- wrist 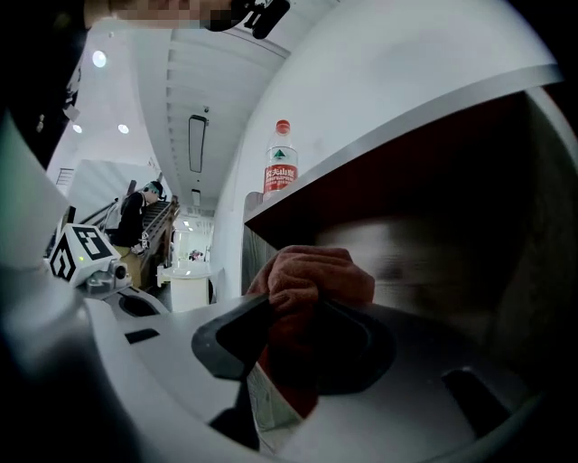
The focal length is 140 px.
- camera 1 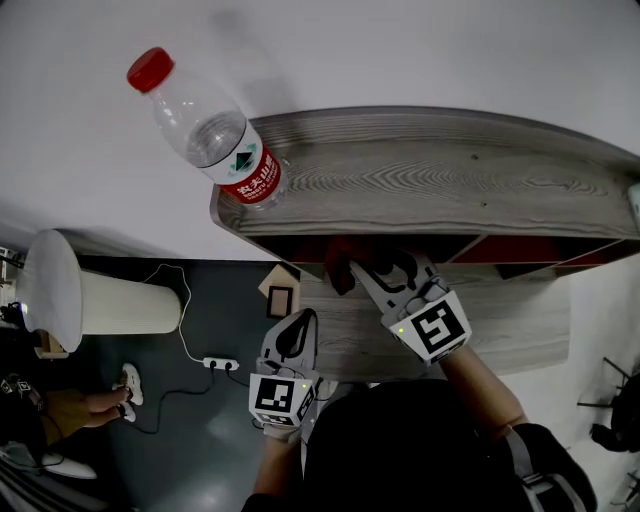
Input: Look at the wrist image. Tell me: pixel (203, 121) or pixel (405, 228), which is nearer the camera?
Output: Pixel (405, 228)
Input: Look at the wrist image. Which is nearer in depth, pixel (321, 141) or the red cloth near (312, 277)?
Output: The red cloth near (312, 277)
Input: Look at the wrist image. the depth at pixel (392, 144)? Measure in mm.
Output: 52 mm
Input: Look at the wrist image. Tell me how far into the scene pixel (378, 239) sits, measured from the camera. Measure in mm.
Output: 164 mm
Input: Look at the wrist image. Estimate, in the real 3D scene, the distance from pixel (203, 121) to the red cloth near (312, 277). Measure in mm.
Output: 1991 mm
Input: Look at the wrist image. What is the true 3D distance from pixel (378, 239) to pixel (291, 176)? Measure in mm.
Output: 168 mm
